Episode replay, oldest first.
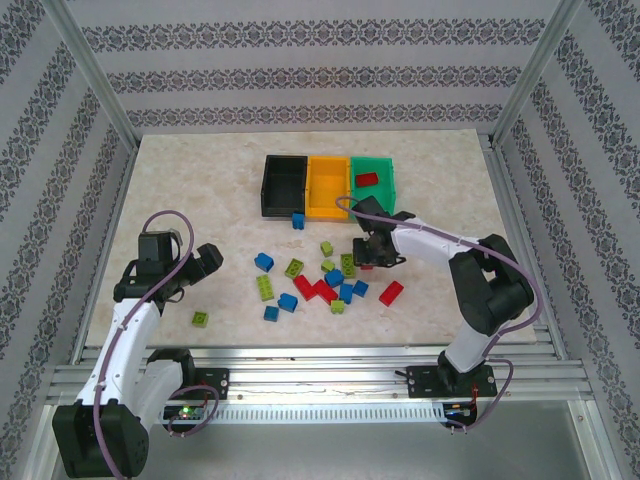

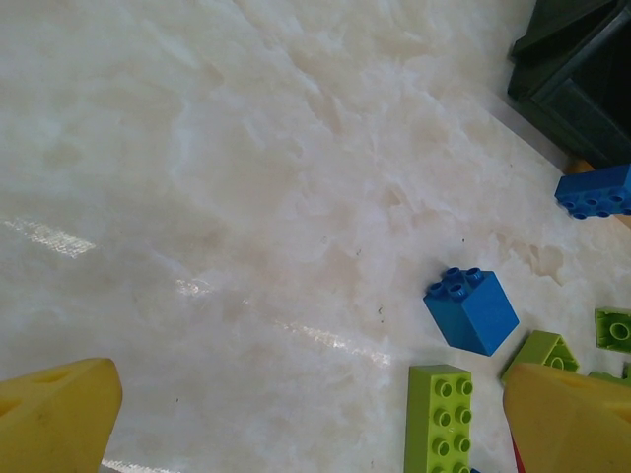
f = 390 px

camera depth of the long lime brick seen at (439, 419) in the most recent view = 21 cm
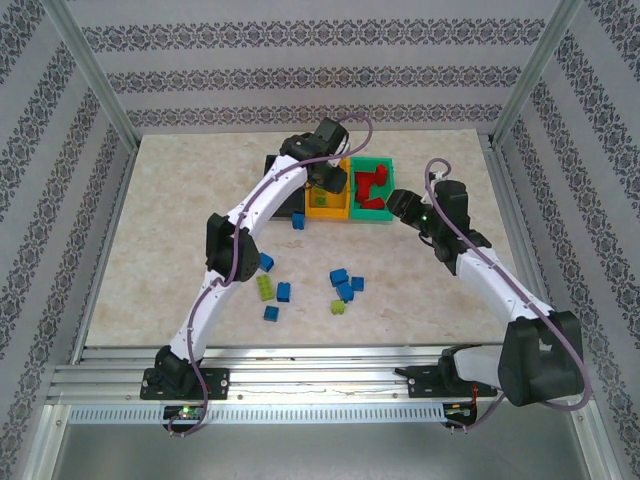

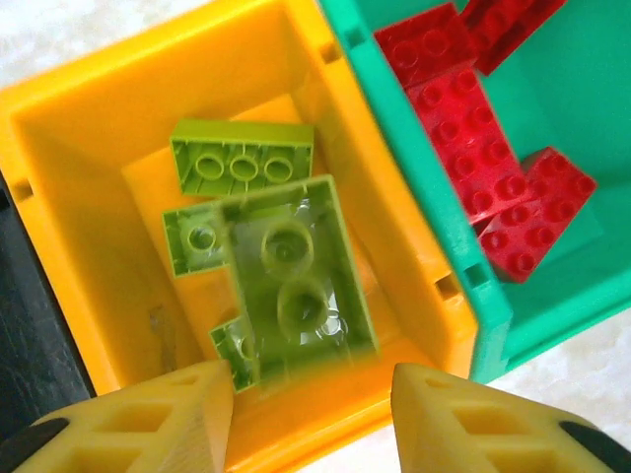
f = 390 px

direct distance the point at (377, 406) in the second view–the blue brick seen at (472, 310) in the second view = 8 cm
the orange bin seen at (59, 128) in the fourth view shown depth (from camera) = 14 cm
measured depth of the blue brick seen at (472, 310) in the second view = 22 cm
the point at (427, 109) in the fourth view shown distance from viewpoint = 16 cm
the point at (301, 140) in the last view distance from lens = 17 cm
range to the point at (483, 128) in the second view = 27 cm
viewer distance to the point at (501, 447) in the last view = 6 cm
